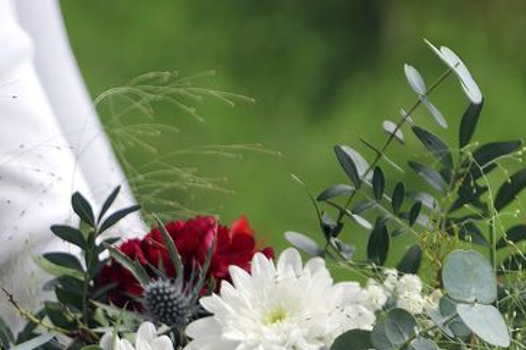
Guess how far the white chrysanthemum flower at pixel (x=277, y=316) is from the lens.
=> 0.782 m
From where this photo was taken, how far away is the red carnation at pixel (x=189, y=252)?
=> 0.835 m
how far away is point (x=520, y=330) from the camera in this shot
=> 0.783 m
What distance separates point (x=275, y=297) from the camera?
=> 0.785 m
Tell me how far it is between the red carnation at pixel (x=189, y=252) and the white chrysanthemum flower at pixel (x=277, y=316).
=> 0.070 m
